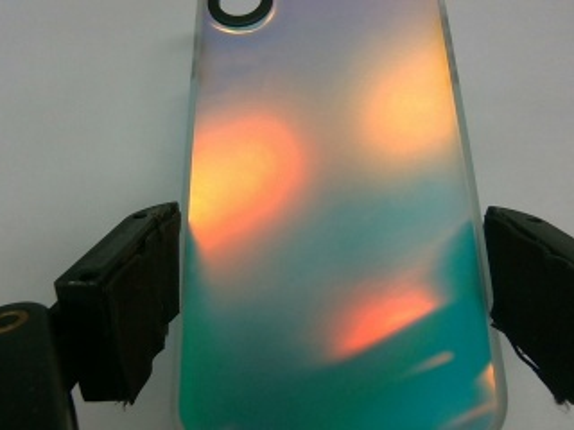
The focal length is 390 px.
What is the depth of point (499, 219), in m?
0.081
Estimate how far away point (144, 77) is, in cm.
15.8
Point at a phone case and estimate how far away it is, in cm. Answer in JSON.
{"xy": [338, 341], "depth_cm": 8.0}
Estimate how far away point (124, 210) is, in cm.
13.9
